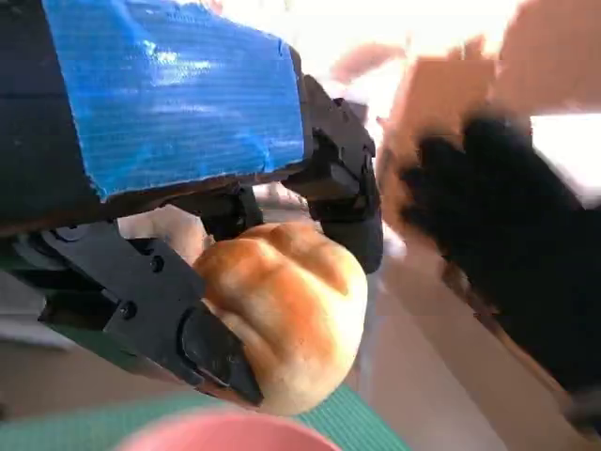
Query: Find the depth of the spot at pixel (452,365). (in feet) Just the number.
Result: 6
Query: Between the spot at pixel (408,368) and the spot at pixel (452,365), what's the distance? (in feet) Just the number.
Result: 1
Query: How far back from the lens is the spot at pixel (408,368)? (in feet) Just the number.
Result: 6
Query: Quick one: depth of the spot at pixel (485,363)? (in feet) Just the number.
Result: 7
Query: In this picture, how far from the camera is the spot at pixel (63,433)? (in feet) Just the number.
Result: 1
